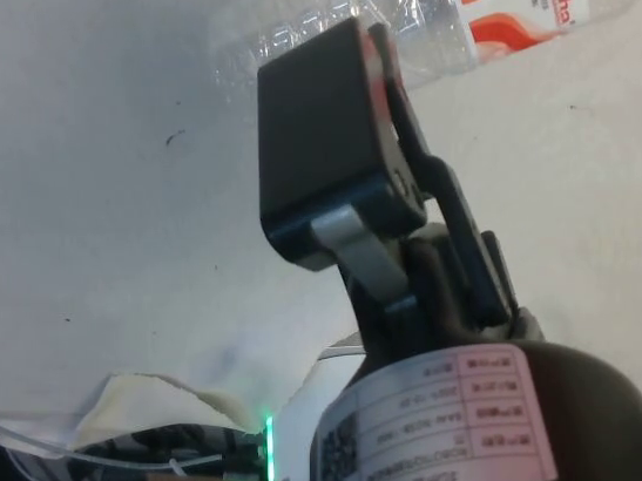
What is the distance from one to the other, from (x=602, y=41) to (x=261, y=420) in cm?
39.8

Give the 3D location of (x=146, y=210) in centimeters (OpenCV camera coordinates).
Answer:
(-11.0, -1.9, 45.4)

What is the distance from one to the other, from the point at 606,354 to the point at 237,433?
0.335m

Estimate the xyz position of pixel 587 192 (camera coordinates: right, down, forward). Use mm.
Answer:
(172, -31, 461)

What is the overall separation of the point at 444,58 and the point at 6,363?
0.459 m

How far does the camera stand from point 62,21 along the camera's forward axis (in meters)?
0.346

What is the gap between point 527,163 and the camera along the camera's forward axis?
0.437 metres

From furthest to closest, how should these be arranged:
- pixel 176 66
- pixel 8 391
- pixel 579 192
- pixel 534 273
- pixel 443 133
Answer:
pixel 8 391 → pixel 534 273 → pixel 579 192 → pixel 443 133 → pixel 176 66

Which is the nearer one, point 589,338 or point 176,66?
point 176,66

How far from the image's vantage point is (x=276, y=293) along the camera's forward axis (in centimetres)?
53.1

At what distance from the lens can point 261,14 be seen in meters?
0.348

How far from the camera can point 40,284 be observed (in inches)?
20.11

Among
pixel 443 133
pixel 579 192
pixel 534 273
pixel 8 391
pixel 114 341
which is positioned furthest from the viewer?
pixel 8 391

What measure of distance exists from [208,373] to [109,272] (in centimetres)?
14.4

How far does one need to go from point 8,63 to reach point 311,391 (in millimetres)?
335

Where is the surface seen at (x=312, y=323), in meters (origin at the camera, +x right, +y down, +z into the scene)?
(-0.006, 0.063, 0.543)

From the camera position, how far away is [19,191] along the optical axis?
1.431 ft

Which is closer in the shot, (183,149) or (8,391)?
(183,149)

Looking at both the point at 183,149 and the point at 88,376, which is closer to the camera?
the point at 183,149

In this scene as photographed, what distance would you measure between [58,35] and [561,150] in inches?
11.29

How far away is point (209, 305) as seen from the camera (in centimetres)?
54.2

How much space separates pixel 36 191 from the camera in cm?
43.7

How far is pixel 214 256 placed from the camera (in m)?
0.494
